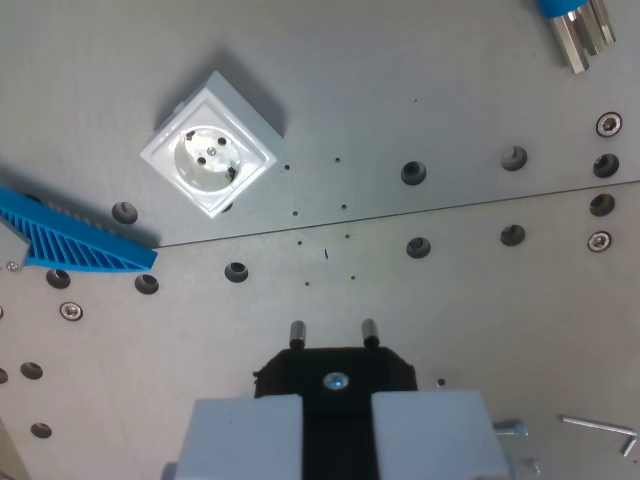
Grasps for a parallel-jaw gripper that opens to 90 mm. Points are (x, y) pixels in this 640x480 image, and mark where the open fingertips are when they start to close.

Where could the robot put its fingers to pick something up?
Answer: [[172, 91], [255, 186]]

